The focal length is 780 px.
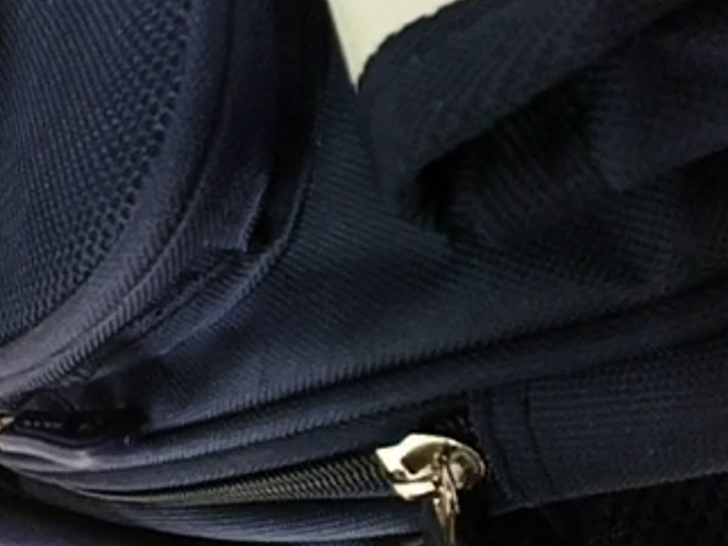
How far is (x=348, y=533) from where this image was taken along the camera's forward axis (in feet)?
0.344

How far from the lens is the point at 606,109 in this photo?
6.7 centimetres

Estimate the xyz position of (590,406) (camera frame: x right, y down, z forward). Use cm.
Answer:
(2.3, 1.4, 7.9)

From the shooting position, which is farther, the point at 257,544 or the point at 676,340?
the point at 257,544

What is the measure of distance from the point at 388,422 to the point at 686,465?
0.119 ft

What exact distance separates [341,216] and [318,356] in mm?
18

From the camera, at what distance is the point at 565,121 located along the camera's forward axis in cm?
7.1

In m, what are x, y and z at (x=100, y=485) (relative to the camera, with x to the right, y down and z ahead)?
(-0.047, 0.038, 0.132)

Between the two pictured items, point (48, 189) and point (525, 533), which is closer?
point (525, 533)

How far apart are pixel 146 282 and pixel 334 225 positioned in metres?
0.027

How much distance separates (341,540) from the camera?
108 mm

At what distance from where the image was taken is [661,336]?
0.073m

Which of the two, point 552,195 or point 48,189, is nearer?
point 552,195

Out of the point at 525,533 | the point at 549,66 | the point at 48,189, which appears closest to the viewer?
the point at 549,66

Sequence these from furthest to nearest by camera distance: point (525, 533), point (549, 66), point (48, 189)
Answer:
point (48, 189), point (525, 533), point (549, 66)

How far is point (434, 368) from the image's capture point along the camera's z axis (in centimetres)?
8.8

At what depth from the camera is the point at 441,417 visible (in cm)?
9.1

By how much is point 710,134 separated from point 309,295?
0.175 ft

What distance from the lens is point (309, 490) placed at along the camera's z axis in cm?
10.6

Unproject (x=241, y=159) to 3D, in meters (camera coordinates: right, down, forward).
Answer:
(-0.015, -0.014, 0.095)

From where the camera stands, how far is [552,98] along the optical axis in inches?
2.79

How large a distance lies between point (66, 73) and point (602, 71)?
8.3cm

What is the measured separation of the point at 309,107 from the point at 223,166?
1.3 cm
